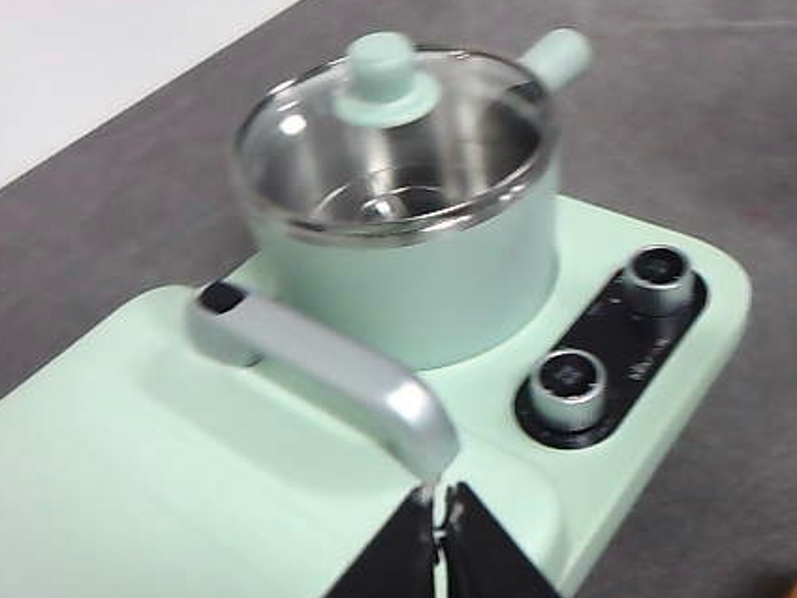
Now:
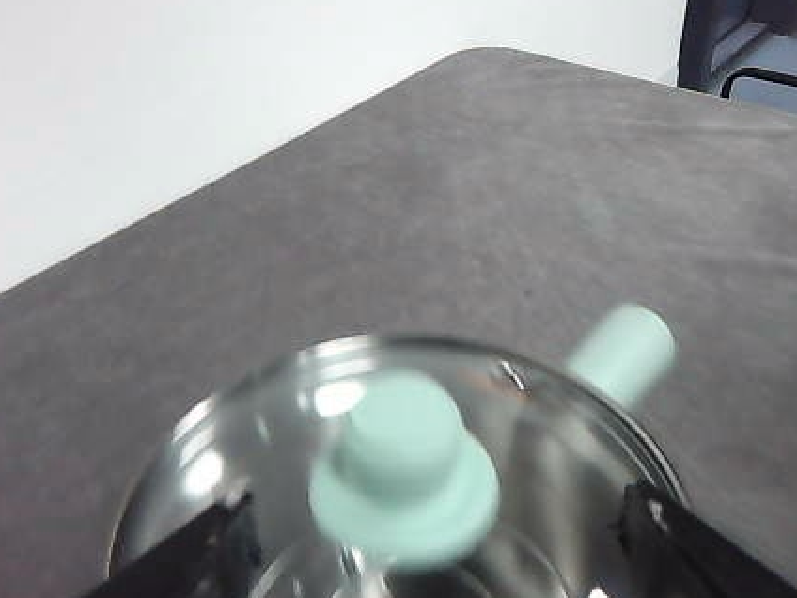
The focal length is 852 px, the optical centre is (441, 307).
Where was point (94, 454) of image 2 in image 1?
[210, 196]
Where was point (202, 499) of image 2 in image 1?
[277, 136]
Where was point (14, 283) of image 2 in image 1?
[135, 101]
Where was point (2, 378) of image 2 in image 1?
[139, 159]
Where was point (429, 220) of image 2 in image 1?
[444, 27]
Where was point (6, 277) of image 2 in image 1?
[129, 96]
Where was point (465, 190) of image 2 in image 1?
[473, 2]
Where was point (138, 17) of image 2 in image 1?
out of view
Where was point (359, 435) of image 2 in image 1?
[353, 61]
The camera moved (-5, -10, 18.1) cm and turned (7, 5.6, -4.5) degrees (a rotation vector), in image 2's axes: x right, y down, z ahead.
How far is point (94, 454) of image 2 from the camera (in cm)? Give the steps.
In image 1: (210, 196)
Lens distortion: small
Corrected for the turn = (210, 196) rotated by (-7, -5.6, 4.5) degrees = (126, 277)
Disparity in y = 277 − 454 = -177 px
Pixels from centre = 277 − 307 = -30 px
Depth = (focal length × move down − pixels from centre × move ahead) / disparity = (852 × (-10) − (-30) × 18.1) / (-177) = (-8520 − (-543)) / (-177) = -7977 / (-177) = 45.1 cm
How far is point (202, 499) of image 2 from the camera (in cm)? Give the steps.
In image 1: (277, 136)
Lens distortion: small
Corrected for the turn = (277, 136) rotated by (-7, -5.6, 4.5) degrees = (203, 224)
Disparity in y = 224 − 499 = -275 px
Pixels from centre = 224 − 307 = -83 px
Depth = (focal length × move down − pixels from centre × move ahead) / disparity = (852 × (-10) − (-83) × 18.1) / (-275) = (-8520 − (-1502.3)) / (-275) = -7017.7 / (-275) = 25.5 cm
